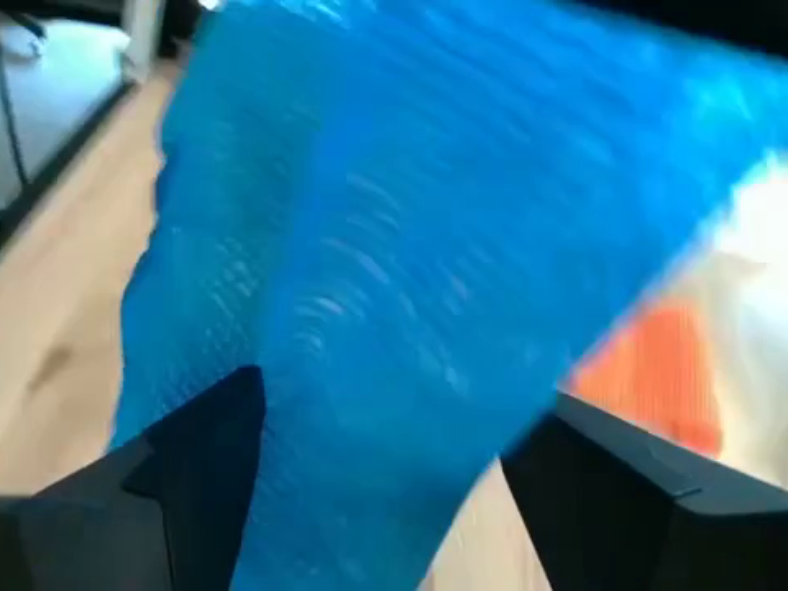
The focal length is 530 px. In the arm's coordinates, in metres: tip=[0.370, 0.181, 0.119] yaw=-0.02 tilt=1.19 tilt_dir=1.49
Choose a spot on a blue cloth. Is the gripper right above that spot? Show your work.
Blue cloth: pixel (453, 163)
Going straight down, the gripper lands at: (381, 387)
Gap right in the image ≈ 0.001 m
Gap up in the image ≈ 0.005 m
Image right, in the arm's axes = (cos(yaw), sin(yaw)) = (cos(-0.02), sin(-0.02)) = (1.000, -0.020)
Image up, in the arm's axes = (-sin(yaw), cos(yaw)) = (0.020, 1.000)
Move = gap right × image right + gap up × image up = 0.001 × (1.000, -0.020) + 0.005 × (0.020, 1.000) = (0.001, 0.005) m
Goal = tip + move = (0.370, 0.181) + (0.001, 0.005) = (0.371, 0.186) m
Distance to move = √(0.001² + 0.005²) = 0.005 m
Lined up (within 0.02 m)? 0.005 < 0.02, so yes
